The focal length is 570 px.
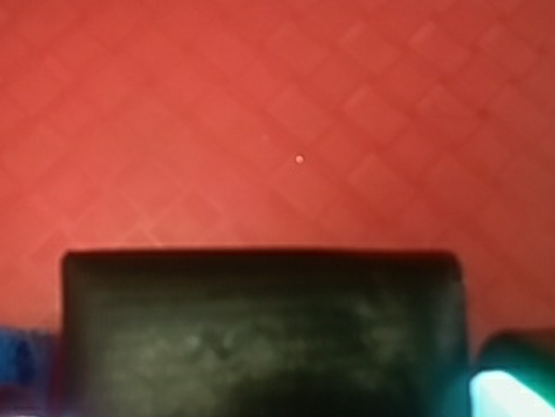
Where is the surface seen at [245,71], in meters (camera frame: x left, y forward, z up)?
(0.005, 0.093, 0.022)

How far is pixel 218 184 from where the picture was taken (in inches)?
3.44

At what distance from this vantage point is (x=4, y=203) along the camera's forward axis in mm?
85

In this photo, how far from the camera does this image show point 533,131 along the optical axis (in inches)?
3.66

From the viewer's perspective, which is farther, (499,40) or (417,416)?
(499,40)

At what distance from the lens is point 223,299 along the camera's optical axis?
0.065m

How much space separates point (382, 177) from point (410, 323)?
2.9 centimetres

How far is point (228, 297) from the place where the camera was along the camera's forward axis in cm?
6.5

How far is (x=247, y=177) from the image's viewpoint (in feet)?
0.289

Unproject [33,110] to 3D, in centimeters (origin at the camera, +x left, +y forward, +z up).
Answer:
(3.9, 8.9, 1.6)

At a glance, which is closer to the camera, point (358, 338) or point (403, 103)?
point (358, 338)

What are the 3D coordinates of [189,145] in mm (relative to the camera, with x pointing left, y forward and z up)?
(14, 89, 10)

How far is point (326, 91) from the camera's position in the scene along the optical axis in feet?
0.304

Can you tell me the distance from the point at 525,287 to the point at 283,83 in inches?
1.95

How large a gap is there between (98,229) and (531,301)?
0.067 m

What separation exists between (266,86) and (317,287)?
0.039 meters

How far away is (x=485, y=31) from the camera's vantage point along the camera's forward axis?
0.319ft

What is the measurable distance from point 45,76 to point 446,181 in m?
0.066

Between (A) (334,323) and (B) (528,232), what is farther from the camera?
(B) (528,232)

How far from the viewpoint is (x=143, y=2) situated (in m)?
0.095
